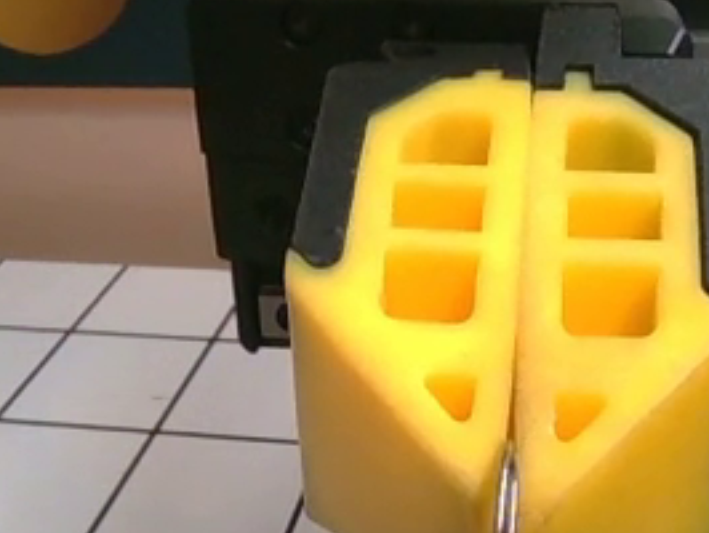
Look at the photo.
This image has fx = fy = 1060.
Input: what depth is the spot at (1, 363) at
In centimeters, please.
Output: approximately 68 centimeters
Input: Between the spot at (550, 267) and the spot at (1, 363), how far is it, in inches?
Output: approximately 24 inches
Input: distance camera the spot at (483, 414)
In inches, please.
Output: approximately 4 inches
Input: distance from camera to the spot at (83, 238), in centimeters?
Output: approximately 86 centimeters
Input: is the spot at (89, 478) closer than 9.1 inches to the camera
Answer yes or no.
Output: no
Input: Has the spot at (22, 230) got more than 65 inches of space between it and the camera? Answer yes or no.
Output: no
